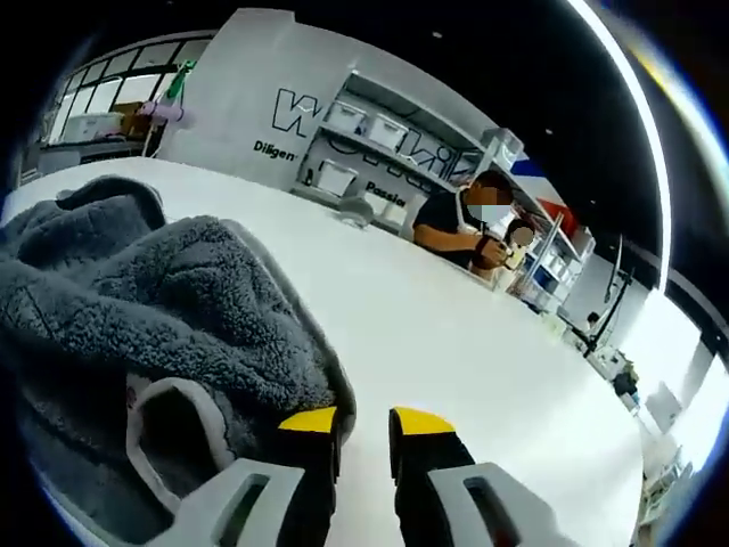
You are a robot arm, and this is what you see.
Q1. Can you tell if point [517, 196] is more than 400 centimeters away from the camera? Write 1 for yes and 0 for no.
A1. 0

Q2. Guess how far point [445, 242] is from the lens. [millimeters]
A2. Somewhere near 995 millimeters.

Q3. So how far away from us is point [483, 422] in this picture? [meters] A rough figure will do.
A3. Its depth is about 0.18 meters.

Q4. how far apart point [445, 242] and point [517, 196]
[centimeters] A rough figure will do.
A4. Around 242 centimeters, point to point.

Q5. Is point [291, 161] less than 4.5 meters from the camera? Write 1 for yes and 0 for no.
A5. 1

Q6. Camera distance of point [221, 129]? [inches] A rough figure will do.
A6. Around 66 inches.

